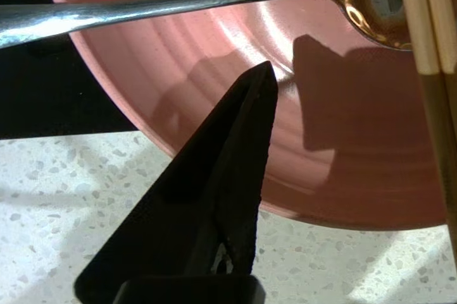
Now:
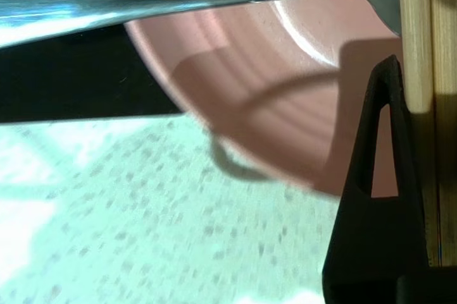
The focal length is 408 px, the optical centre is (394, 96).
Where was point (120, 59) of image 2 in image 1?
[77, 73]
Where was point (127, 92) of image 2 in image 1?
[86, 108]
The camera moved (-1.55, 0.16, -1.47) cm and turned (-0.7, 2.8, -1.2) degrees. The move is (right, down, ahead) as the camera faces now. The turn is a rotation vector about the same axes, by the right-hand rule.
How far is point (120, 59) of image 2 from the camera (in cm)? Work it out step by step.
Match in image 1: (77, 73)
Lens distortion: too large to triangulate
Estimated depth ≈ 14.8 cm
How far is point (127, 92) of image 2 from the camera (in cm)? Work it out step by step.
Match in image 1: (86, 108)
Lens distortion: too large to triangulate
Estimated depth ≈ 15.1 cm
